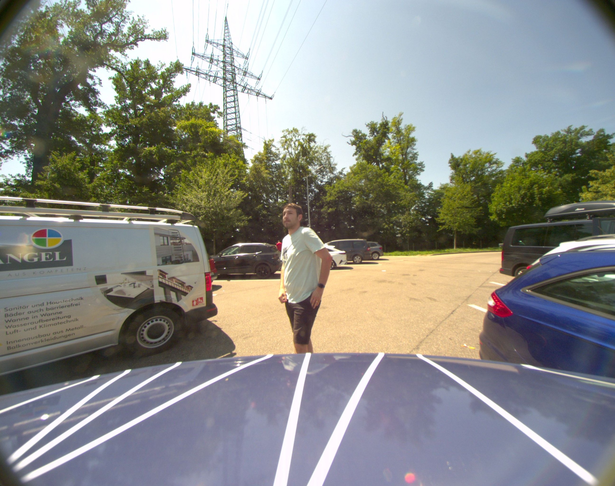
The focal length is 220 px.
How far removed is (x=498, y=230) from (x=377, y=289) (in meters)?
44.3

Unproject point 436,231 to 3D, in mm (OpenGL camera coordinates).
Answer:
(20147, 2233, -34069)

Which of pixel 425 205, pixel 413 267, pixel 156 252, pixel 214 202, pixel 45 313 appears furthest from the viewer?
pixel 425 205

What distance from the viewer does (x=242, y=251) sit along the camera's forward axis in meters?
9.59

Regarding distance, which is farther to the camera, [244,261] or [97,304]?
[244,261]

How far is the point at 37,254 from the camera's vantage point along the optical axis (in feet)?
7.85

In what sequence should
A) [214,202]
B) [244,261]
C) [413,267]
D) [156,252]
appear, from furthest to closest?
[214,202], [413,267], [244,261], [156,252]

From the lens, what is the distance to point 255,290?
774cm

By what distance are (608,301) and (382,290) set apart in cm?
616

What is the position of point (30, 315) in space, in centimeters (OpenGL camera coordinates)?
(-292, -74, -226)

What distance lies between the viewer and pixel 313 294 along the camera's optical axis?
2.07 metres

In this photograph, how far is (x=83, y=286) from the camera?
258 cm

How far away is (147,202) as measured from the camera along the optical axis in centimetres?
2009

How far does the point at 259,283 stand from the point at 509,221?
3146cm

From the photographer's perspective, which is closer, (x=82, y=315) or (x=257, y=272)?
(x=82, y=315)

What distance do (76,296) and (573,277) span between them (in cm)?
469

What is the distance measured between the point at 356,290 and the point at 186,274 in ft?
17.8

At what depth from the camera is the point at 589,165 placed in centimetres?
4322

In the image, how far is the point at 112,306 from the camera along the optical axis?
272 cm

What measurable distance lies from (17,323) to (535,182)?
3700 cm

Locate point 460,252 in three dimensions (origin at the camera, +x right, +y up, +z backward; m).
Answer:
(15.80, -0.73, -22.52)

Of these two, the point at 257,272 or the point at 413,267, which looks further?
the point at 413,267

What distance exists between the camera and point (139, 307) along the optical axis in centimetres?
291
